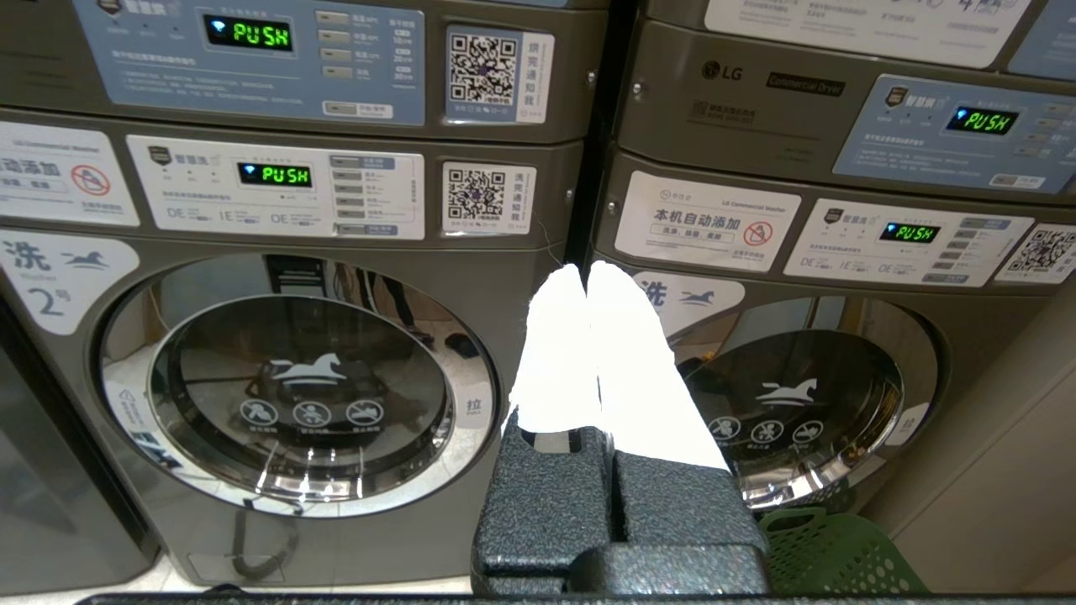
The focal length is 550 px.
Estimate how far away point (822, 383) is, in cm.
82.6
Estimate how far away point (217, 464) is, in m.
0.84
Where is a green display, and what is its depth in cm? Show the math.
Location: (229, 30)
Edges: (206, 29), (291, 37)
Span in the image = sqrt((291 - 206)**2 + (37 - 29)**2) = 85 px
Physical span ~ 6.9 cm
Distance = focal length * physical span / span in the image = 550 * 6.9 / 85 = 44.6 cm
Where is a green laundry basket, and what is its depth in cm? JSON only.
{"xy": [835, 557], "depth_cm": 112.3}
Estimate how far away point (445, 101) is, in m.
0.53
